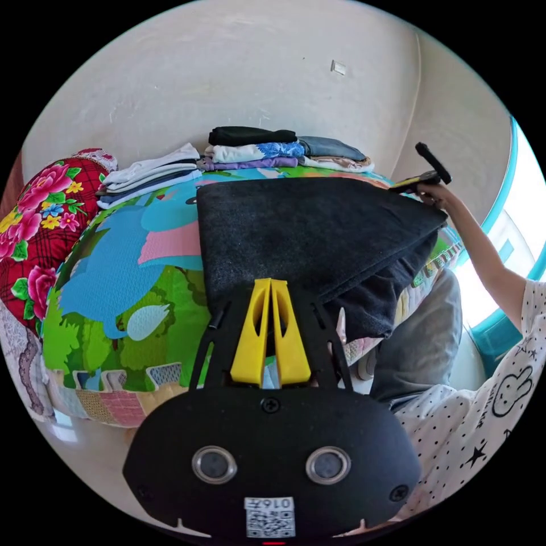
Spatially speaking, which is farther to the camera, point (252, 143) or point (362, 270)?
point (252, 143)

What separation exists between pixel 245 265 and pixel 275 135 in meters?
0.750

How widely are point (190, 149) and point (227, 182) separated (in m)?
0.516

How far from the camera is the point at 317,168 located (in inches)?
29.34

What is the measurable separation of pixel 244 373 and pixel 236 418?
0.021m

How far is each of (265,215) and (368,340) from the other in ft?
1.030

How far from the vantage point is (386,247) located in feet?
0.831

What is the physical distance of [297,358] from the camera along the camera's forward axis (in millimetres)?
67

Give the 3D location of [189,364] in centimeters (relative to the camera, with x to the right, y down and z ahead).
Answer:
(-10.8, 11.1, 17.0)

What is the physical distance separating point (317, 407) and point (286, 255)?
8.41 inches

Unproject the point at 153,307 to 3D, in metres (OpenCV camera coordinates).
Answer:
(-0.186, 0.047, 0.203)

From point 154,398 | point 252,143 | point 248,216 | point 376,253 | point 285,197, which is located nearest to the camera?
point 154,398

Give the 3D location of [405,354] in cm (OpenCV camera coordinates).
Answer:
(45.4, 26.9, 40.4)

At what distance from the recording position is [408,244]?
26.9cm

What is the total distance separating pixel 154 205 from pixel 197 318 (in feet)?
1.473

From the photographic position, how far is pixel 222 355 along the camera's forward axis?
6.7 centimetres

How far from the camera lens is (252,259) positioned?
22.7 centimetres

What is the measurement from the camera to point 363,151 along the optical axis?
1132mm

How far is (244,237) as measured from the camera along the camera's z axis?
0.823ft

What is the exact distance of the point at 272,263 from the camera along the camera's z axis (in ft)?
0.746

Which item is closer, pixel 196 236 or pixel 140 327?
pixel 140 327

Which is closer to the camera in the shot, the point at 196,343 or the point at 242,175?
the point at 196,343

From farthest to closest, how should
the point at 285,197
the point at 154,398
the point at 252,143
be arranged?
the point at 252,143, the point at 285,197, the point at 154,398
